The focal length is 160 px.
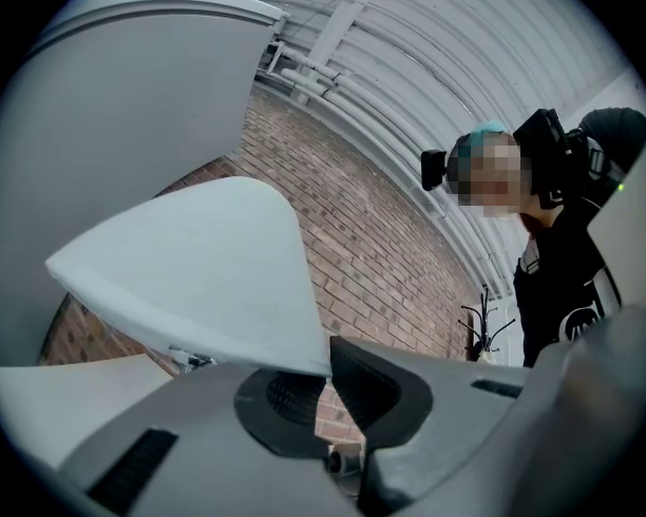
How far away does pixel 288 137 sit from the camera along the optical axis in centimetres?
88.5

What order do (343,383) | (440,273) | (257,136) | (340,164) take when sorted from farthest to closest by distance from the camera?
(440,273)
(340,164)
(257,136)
(343,383)

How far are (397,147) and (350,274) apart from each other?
1.174 metres

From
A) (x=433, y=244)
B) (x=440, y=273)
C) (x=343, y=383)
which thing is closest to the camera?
(x=343, y=383)

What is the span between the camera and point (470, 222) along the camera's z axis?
1.417 m

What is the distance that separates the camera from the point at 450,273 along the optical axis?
123.0cm

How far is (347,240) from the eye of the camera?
755mm

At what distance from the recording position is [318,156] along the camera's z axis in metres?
0.930

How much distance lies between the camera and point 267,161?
717 millimetres

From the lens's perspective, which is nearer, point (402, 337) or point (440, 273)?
point (402, 337)

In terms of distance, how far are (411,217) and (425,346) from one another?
980 millimetres

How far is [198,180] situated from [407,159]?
1.449 meters

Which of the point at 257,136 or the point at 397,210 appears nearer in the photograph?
the point at 257,136

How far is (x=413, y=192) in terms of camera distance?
55.87 inches

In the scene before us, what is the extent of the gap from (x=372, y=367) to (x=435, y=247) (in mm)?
1549

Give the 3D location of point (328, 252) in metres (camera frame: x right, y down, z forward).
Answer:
(0.025, -0.025, 0.672)

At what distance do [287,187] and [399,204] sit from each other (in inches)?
37.11

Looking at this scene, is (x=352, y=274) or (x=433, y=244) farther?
(x=433, y=244)

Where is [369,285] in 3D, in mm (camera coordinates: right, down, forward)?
(216, 124, 710)

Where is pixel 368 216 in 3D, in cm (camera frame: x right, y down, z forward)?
(27.3, -25.0, 91.2)

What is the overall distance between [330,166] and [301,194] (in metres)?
0.399

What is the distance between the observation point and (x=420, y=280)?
93.1cm

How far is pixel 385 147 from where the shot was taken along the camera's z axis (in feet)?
3.720
